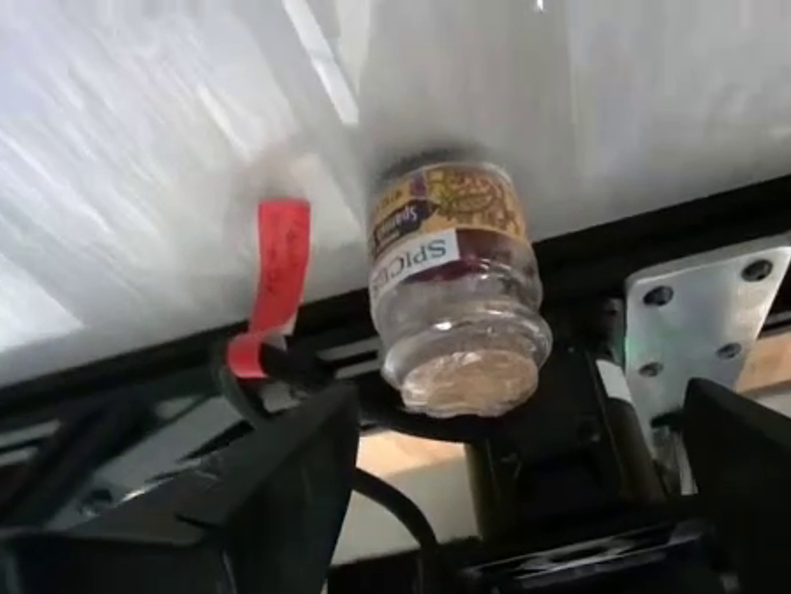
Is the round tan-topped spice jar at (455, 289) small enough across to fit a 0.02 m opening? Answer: No
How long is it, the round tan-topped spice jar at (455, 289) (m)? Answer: Approx. 0.060 m
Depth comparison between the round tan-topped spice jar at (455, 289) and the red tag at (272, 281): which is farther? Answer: The red tag
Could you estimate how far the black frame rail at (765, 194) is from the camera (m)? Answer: Approx. 0.173 m
